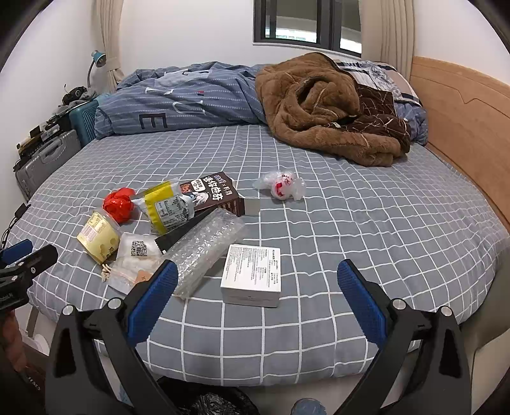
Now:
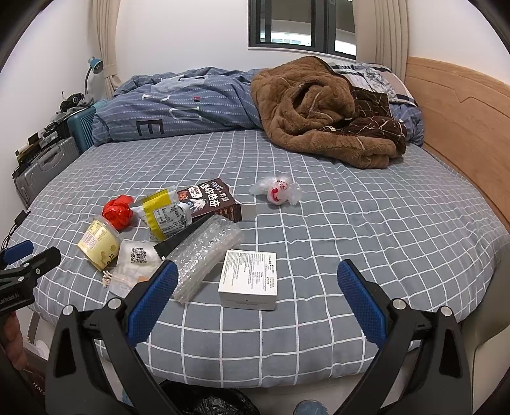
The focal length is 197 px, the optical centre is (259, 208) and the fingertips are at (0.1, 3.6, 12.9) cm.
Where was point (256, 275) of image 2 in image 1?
[259, 271]
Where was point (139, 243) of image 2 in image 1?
[140, 236]
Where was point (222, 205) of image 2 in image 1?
[225, 198]
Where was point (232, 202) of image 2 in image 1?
[235, 196]
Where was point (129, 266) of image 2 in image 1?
[129, 259]
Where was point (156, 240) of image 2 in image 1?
[158, 233]
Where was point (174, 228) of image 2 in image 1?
[176, 221]
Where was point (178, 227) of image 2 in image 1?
[180, 221]
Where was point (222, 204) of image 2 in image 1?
[225, 197]
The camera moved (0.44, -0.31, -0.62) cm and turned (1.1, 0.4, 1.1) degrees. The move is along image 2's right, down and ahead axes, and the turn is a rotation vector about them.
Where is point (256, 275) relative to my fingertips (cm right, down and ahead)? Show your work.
Match in image 1: (259, 271)
Lens distortion: small
Without the rotation = (259, 271) rotated by (-1.1, -0.4, -1.1) degrees = (259, 275)
Parallax in x = 259 - 256 = 3 px, too small to triangulate
Estimated depth ≈ 23.4 cm
Right of the camera ≈ -0.4 cm
Down from the camera ≈ 8.4 cm
From the fingertips = (right, down, depth) - fingertips = (-0.4, 8.4, 23.4) - (0.1, 3.6, 12.9) = (-0.5, 4.8, 10.5) cm
Between the fingers? no
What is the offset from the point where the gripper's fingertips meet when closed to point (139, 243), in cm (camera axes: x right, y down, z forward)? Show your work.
Match in image 1: (140, 236)
Lens distortion: too large to triangulate
Estimated depth ≈ 26.9 cm
Right of the camera ≈ -19.3 cm
Down from the camera ≈ 5.6 cm
From the fingertips = (right, down, depth) - fingertips = (-19.3, 5.6, 26.9) - (0.1, 3.6, 12.9) = (-19.4, 2.0, 14.0) cm
Between the fingers? no
